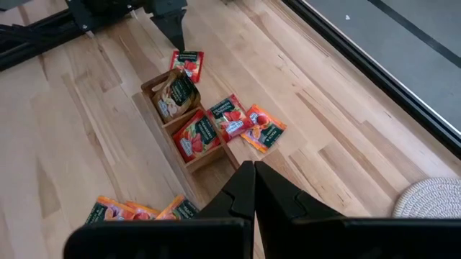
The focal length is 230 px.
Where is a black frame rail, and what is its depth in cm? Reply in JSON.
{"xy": [428, 119], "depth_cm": 39.9}
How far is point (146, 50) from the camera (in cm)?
50.6
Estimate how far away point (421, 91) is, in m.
1.426
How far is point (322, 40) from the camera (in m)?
0.498
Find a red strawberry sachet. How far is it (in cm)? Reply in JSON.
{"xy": [226, 114], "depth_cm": 42.9}
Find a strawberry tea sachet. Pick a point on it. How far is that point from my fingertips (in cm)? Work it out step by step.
Where the fingertips would meet: pixel (257, 170), depth ≈ 10.9 cm
Strawberry tea sachet: pixel (196, 139), depth ≈ 37.7 cm
Ahead = object depth - fingertip depth = 37.7 - 10.9 = 26.8 cm
Right of the fingertips ≈ -7.3 cm
Down from the fingertips ≈ -0.4 cm
Total distance = √(ahead² + right² + down²) = √(26.8² + (-7.3)² + (-0.4)²) = 27.8 cm
